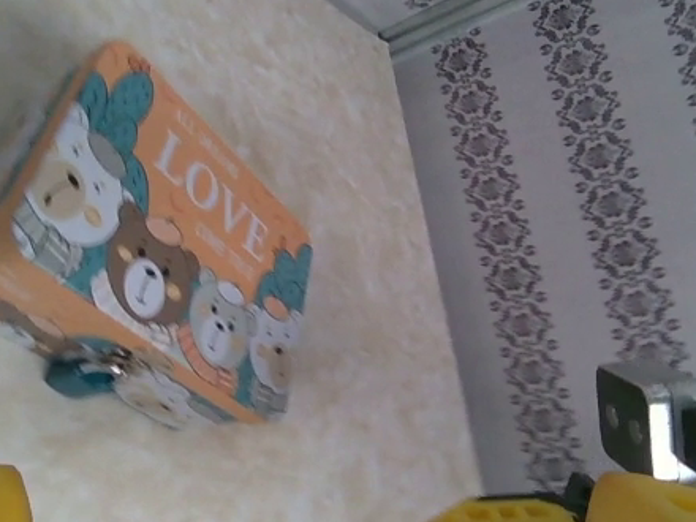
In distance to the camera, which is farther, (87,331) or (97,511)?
(97,511)

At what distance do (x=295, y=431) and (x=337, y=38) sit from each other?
0.439 metres

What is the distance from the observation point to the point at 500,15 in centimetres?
82.4

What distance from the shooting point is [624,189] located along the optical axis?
0.750m

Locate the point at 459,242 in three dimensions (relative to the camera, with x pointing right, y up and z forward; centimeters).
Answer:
(14.6, 2.4, 83.6)

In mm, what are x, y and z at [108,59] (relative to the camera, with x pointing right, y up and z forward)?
(-109, 92, 277)

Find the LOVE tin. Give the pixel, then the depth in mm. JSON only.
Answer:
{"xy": [163, 245], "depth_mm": 280}

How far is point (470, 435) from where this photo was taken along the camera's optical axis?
0.753 m

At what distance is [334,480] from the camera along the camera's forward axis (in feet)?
1.585

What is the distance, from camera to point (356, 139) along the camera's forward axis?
2.191ft

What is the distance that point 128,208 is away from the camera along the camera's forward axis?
266 mm

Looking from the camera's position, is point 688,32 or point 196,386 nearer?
point 196,386

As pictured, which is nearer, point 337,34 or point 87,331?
point 87,331

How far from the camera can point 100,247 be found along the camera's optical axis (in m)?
0.248

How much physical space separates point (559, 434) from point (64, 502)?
632 millimetres

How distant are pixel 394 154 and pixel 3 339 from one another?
55.1 centimetres

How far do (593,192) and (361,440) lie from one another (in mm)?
436

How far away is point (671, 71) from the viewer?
731 millimetres
